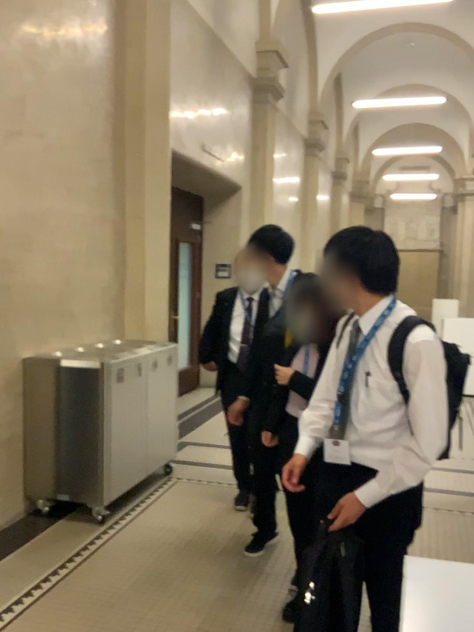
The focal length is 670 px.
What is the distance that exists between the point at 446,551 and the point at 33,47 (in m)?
3.91

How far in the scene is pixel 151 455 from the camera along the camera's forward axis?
16.0 ft

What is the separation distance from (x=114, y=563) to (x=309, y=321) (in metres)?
1.75

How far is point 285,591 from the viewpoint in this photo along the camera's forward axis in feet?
10.4

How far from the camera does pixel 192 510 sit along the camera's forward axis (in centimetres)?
428

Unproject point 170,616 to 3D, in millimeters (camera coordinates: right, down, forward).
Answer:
(-299, 1347, 2961)

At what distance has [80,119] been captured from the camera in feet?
15.8

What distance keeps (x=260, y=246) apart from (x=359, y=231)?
133 centimetres

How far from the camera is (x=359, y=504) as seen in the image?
6.54ft

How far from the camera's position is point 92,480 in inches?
159

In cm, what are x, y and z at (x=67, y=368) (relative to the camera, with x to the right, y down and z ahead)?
(-103, 31, 402)

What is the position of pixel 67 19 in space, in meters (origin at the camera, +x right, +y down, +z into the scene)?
(-1.15, -2.02, 4.58)

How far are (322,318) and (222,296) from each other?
1857 millimetres

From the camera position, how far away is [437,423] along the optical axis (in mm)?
1989

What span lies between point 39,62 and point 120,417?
2.30 meters

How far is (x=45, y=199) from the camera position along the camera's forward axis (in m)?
4.39

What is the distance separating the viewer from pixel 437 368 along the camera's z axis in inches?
78.7
